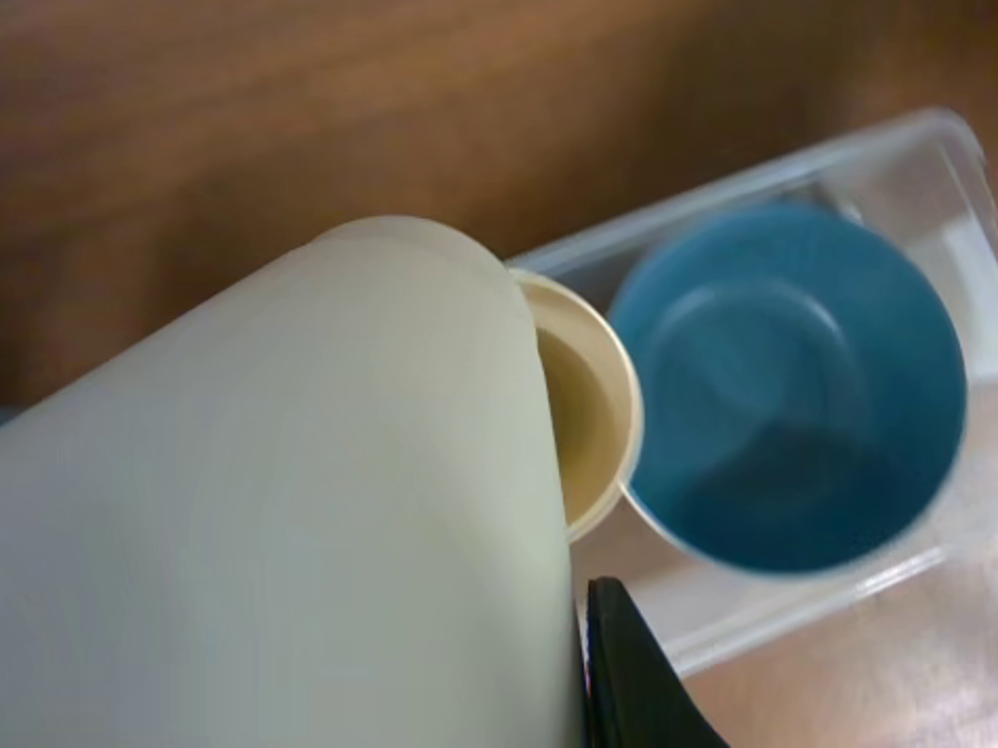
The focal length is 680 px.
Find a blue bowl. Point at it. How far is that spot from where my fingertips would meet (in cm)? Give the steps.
Where the fingertips would meet: at (575, 612), depth ≈ 9.5 cm
Blue bowl: at (782, 324), depth ≈ 37.2 cm
Ahead = object depth − fingertip depth = 37.2 − 9.5 = 27.7 cm
Right of the fingertips ≈ 11.0 cm
Down from the fingertips ≈ -5.9 cm
Distance = √(ahead² + right² + down²) = √(27.7² + 11.0² + (-5.9)²) = 30.4 cm
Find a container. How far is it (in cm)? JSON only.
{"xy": [900, 177], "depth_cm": 33.5}
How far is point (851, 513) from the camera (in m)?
0.328
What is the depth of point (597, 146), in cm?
40.7
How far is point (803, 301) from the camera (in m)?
0.366
